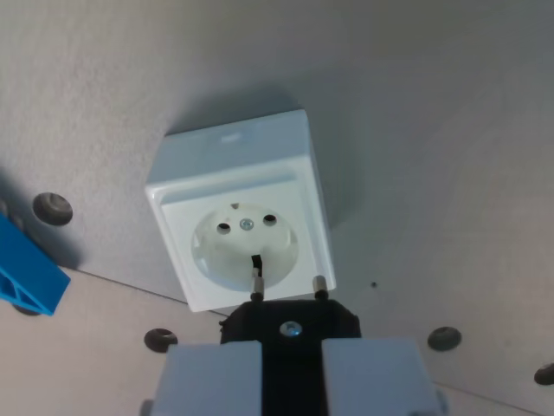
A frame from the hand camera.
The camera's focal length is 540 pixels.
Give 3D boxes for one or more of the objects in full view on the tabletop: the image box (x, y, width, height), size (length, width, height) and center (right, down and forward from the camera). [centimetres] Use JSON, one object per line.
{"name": "white power socket", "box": [145, 110, 191, 201], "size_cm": [6.0, 5.8, 4.9], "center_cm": [-1.1, -0.1, 21.7]}

